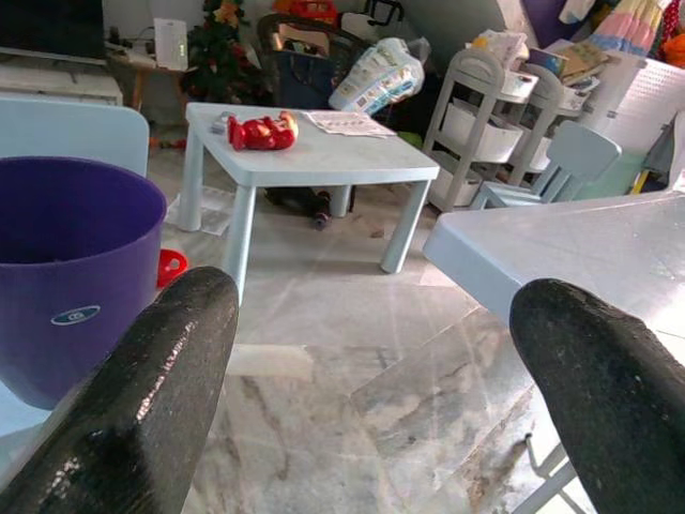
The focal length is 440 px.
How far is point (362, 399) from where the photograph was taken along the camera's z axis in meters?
1.180

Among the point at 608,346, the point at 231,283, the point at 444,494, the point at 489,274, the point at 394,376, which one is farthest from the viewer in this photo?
the point at 394,376

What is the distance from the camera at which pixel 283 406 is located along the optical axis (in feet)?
3.628

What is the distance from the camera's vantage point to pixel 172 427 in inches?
2.43

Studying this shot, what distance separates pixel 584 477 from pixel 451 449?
1160 millimetres

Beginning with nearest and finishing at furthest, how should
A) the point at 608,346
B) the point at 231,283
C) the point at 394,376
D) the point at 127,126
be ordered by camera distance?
the point at 608,346 → the point at 231,283 → the point at 127,126 → the point at 394,376

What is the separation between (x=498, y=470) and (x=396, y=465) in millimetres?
272

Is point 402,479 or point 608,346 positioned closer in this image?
point 608,346

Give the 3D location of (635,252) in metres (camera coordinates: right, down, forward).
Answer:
(0.346, -0.002, 0.523)

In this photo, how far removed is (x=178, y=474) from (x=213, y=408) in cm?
2.0

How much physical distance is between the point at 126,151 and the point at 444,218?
0.651 m

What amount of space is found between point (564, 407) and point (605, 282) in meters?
0.384

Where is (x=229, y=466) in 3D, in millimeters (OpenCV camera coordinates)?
(-259, 466, 951)

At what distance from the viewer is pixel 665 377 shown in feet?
0.206

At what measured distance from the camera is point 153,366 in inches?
2.41

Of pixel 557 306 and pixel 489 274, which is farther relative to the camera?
pixel 489 274

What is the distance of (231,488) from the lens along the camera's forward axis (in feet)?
2.996

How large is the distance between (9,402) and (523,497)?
1.085 meters

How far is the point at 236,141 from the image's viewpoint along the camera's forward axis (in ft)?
3.845

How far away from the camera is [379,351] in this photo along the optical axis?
135.1 centimetres

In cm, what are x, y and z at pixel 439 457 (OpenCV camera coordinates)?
(23.0, 51.1, 108.7)

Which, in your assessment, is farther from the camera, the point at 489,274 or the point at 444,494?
the point at 444,494

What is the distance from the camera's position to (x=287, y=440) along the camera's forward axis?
1.031 meters
